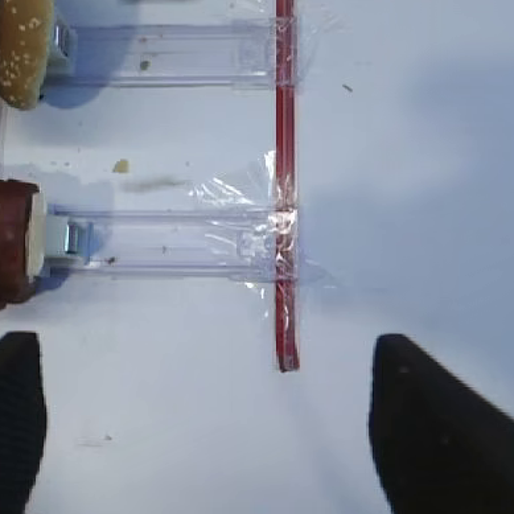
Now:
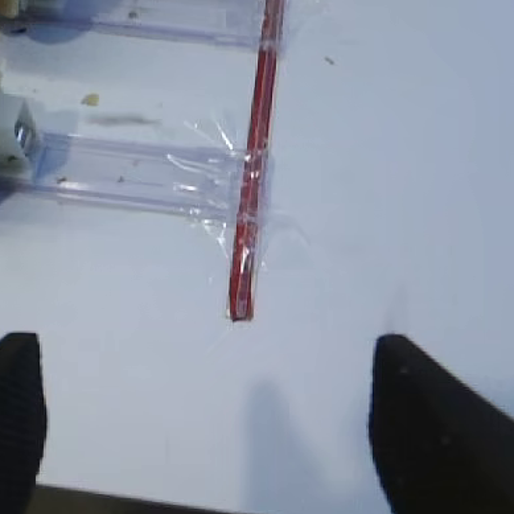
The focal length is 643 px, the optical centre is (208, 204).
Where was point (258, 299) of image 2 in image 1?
[301, 349]
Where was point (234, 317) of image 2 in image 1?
[282, 370]
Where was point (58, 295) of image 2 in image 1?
[130, 370]
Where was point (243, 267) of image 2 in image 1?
[287, 323]
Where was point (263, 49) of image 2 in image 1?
[280, 87]
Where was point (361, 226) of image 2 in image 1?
[389, 268]
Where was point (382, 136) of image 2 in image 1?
[404, 169]
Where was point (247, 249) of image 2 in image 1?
[288, 303]
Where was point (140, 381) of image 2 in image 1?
[212, 438]
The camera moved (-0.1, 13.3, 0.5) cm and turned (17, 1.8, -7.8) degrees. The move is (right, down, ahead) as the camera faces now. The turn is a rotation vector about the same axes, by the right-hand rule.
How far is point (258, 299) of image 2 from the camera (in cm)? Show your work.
Match in image 1: (301, 349)
Lens distortion: small
With the camera's turn undone = (301, 349) rotated by (-17, -1.8, 7.8) degrees = (254, 581)
Parallax in y = 581 - 299 = 282 px
Pixels from centre = 581 - 204 = 377 px
Depth = (focal length × move down - pixels from centre × move ahead) / parallax = (643 × 13.3 - 377 × 0.5) / 282 = (8551.9 - 188.5) / 282 = 8363.4 / 282 = 29.7 cm
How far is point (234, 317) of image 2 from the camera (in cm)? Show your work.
Match in image 1: (282, 370)
Lens distortion: small
With the camera's turn undone = (282, 370) rotated by (-17, -1.8, 7.8) degrees = (230, 605)
Parallax in y = 605 - 317 = 288 px
Pixels from centre = 605 - 204 = 401 px
Depth = (focal length × move down - pixels from centre × move ahead) / parallax = (643 × 13.3 - 401 × 0.5) / 288 = (8551.9 - 200.5) / 288 = 8351.4 / 288 = 29.0 cm
